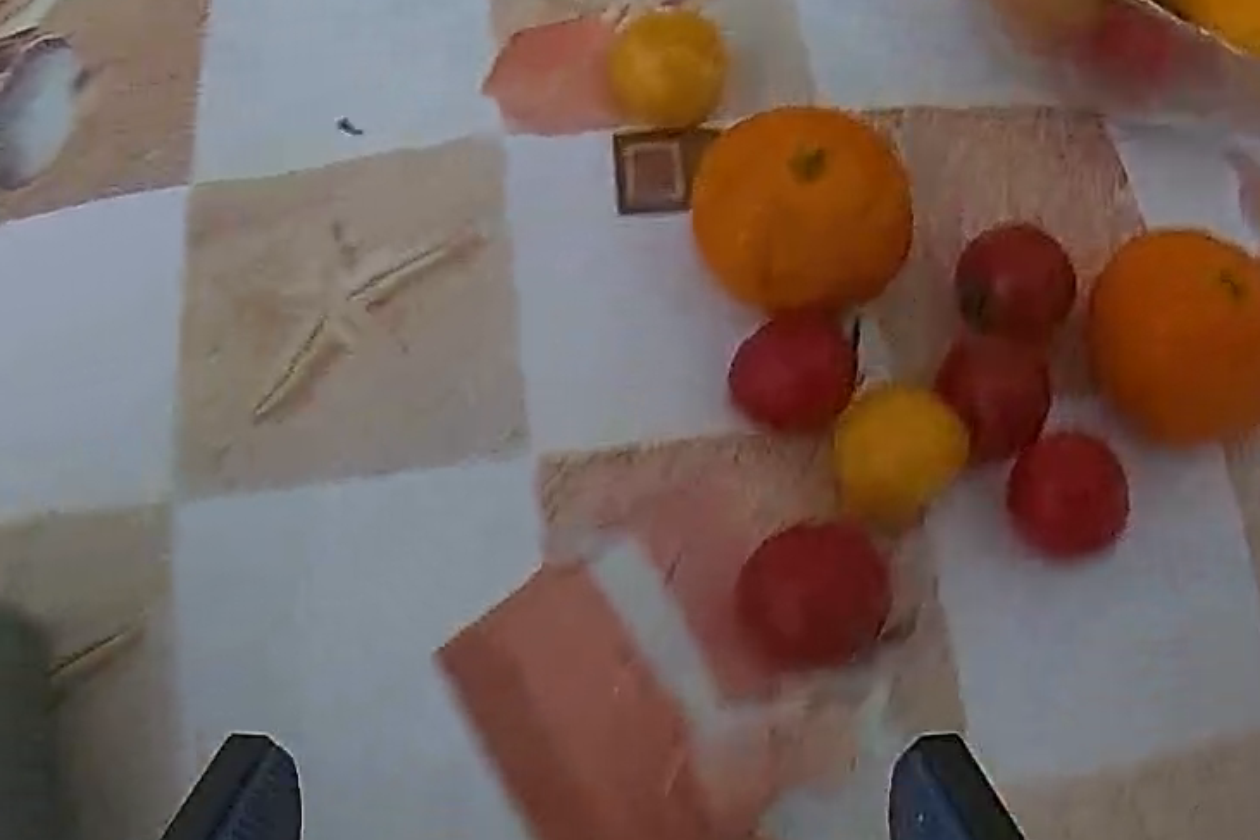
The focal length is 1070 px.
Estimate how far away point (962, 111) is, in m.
0.200
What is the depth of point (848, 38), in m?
0.207
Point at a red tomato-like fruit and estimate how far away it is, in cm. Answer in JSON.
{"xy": [817, 583], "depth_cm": 15.2}
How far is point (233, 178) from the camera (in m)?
0.196
